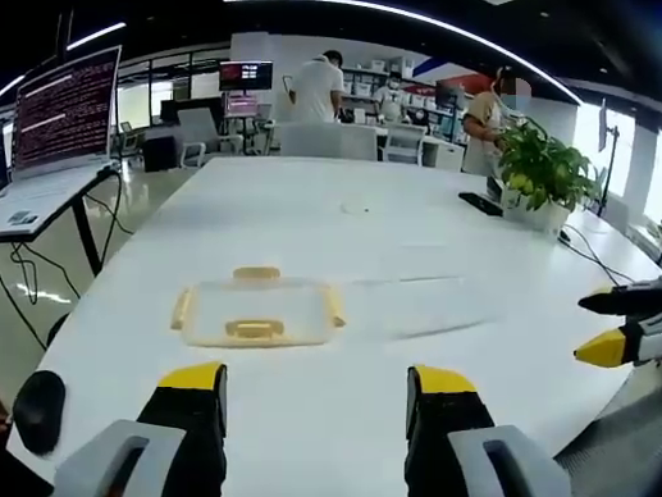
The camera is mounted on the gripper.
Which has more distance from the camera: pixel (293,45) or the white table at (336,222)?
I'd go with pixel (293,45).
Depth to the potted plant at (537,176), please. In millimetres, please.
About 599 millimetres.
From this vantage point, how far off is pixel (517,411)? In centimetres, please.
It's 19.8 centimetres away.
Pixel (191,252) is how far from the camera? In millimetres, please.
Pixel (191,252) sits about 406 millimetres away.
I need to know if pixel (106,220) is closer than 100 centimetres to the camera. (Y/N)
N
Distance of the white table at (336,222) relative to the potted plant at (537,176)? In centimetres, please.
approx 61.4 centimetres
